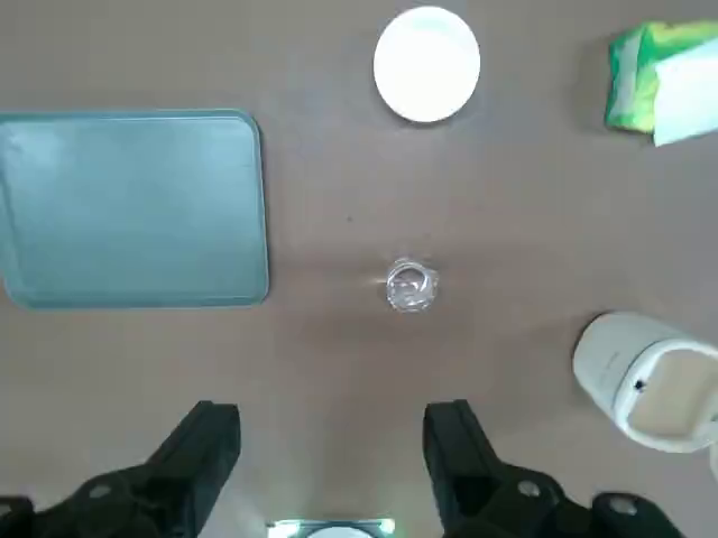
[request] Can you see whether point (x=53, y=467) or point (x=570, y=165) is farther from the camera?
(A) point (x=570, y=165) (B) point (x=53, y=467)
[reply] B
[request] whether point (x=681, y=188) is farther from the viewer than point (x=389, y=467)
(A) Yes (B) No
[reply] B
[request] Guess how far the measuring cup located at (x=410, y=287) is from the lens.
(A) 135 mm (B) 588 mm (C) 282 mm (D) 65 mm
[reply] B
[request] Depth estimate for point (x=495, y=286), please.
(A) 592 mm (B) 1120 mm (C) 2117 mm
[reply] A
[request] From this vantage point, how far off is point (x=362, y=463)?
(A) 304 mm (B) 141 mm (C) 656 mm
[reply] C
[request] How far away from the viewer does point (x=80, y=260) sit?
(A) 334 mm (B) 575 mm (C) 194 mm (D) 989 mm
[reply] B
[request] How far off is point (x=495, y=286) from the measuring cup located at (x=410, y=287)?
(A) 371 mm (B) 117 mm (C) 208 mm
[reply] B
